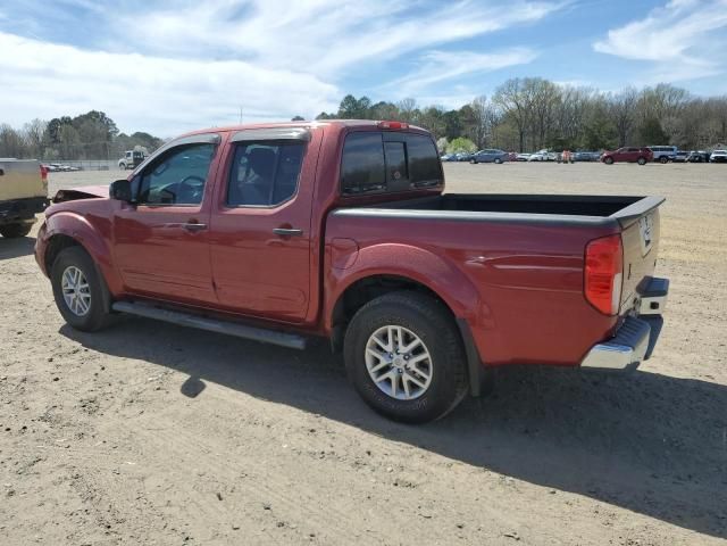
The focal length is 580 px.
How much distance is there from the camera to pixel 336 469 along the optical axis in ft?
11.0

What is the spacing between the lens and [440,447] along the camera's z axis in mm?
3590

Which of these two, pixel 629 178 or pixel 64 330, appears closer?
pixel 64 330

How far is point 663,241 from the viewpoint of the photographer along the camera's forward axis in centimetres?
1012

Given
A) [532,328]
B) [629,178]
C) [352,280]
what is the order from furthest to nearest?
[629,178], [352,280], [532,328]

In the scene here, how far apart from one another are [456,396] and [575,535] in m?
1.07

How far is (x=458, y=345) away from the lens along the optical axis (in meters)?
3.56

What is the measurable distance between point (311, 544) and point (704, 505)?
1992 millimetres

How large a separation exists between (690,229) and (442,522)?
427 inches

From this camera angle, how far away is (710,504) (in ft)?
9.71

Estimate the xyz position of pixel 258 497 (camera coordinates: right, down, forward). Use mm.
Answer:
(-557, 1190, 3084)

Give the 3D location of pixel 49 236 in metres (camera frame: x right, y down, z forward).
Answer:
(-3.10, -0.36, 5.73)

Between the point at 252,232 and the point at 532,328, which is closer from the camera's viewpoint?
the point at 532,328

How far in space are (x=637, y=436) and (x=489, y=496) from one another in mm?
1216

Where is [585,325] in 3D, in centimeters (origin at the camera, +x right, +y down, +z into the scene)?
(120, 28, 313)

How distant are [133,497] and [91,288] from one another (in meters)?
3.00

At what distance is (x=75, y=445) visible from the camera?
3.64 metres

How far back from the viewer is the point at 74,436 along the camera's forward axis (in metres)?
3.75

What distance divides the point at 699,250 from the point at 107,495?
9248mm

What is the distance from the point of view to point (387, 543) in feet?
8.93

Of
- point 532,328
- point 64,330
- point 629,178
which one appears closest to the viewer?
point 532,328

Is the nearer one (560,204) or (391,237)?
(391,237)

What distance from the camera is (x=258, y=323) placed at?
4.58m
